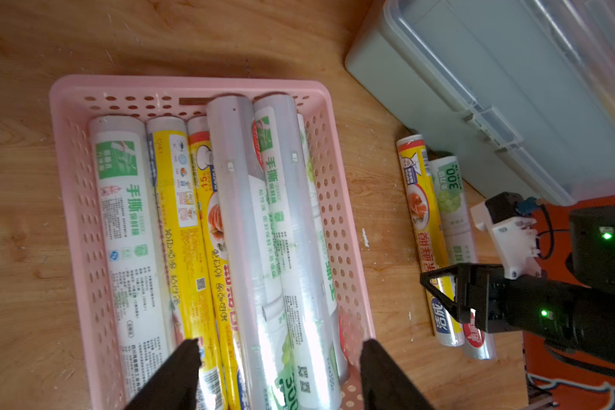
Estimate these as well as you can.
tool tip to the shallow pink perforated plastic basket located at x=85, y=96 (centimeters):
23.4
